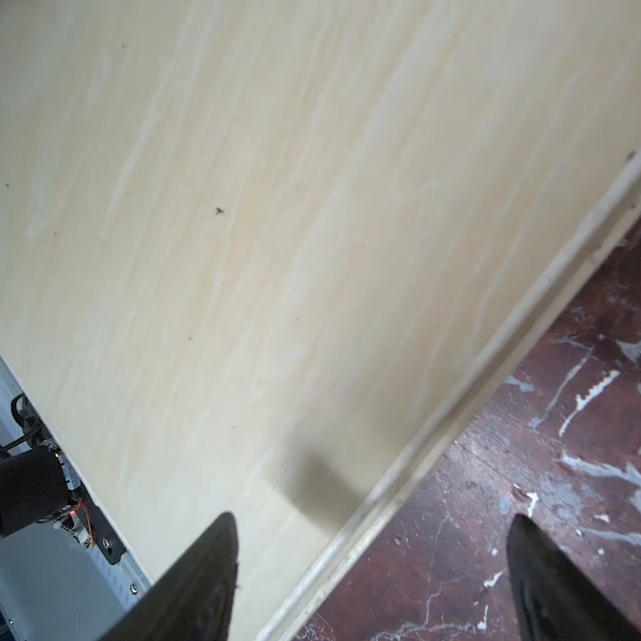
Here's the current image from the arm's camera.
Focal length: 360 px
How far left or right should I steer the arm to line up with the pale rectangular plywood board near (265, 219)? left by 1.2in
Operator here: in the gripper camera, should I jog up or down to aim at the pale rectangular plywood board? up
How far away from the viewer does the pale rectangular plywood board sit? 4.1in
